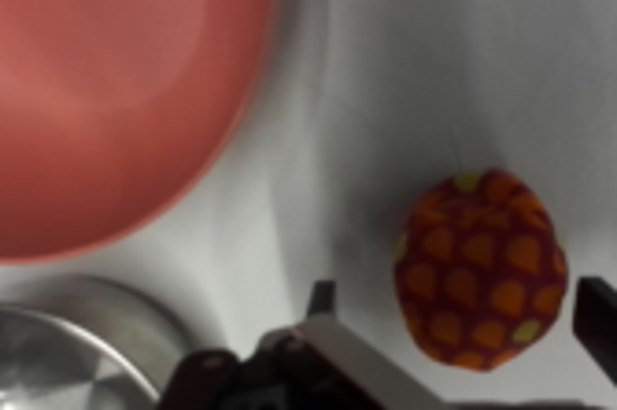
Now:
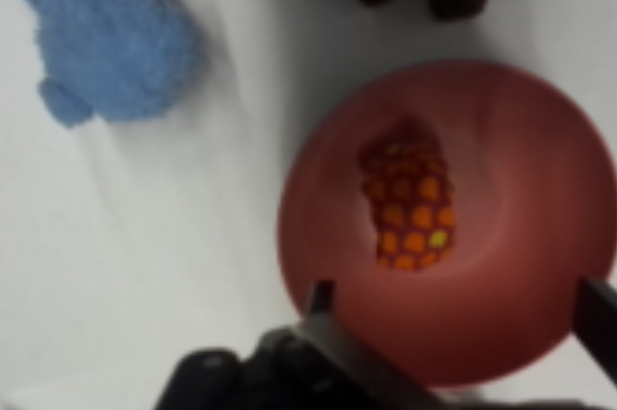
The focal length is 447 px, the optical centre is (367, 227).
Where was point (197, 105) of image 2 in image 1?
out of view
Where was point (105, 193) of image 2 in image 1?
out of view
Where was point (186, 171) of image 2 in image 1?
out of view
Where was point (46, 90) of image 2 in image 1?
out of view
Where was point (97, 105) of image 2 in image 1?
out of view
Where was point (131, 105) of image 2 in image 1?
out of view
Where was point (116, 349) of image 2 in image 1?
out of view
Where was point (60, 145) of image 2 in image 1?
out of view
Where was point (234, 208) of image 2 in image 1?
out of view
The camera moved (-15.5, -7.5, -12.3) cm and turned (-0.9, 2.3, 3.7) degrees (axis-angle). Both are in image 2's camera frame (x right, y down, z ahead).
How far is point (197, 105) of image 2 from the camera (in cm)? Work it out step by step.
Same point in image 1: out of view, so can't triangulate
Estimated depth ≈ 25.8 cm
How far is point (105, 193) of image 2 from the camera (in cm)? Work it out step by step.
Same point in image 1: out of view, so can't triangulate
Estimated depth ≈ 27.2 cm
